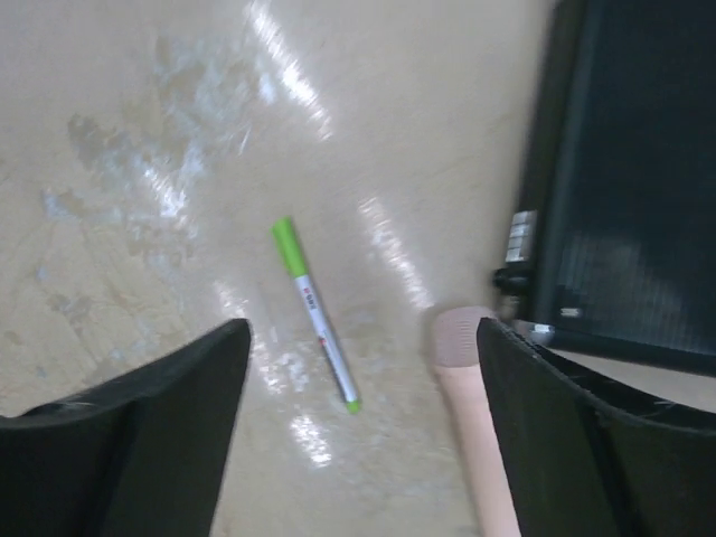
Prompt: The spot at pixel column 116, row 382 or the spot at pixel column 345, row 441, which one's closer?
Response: the spot at pixel column 116, row 382

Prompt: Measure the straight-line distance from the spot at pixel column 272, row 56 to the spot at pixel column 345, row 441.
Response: around 27.4 cm

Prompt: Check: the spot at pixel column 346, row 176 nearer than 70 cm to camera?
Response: yes

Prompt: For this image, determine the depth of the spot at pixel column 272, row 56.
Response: around 30.3 cm

